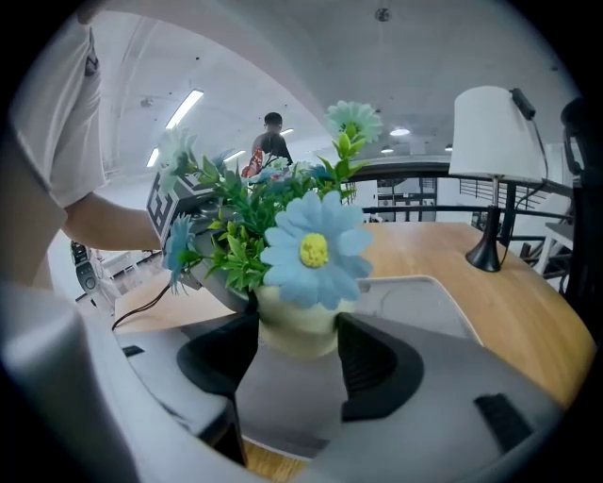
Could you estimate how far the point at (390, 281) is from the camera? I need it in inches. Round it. about 8in
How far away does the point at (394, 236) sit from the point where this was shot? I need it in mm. about 433mm
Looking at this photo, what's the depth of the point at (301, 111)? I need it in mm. about 3220mm
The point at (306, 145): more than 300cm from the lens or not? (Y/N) Y
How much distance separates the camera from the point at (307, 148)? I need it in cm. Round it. about 430cm
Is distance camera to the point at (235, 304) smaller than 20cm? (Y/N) Y
